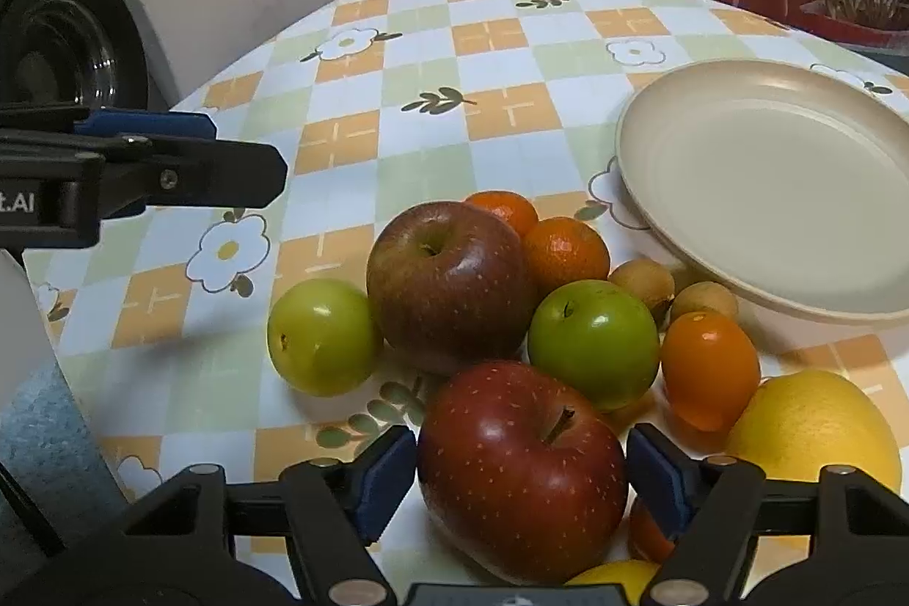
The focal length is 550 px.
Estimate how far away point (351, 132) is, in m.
0.329
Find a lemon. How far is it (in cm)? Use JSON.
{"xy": [804, 422], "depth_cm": 14.4}
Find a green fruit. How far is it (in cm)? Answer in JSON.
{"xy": [323, 332], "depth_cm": 19.2}
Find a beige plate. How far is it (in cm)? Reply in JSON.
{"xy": [775, 174], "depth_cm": 26.5}
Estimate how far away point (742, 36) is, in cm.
37.1
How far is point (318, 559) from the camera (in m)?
0.063
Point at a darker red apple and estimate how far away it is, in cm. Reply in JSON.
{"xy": [449, 290], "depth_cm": 17.9}
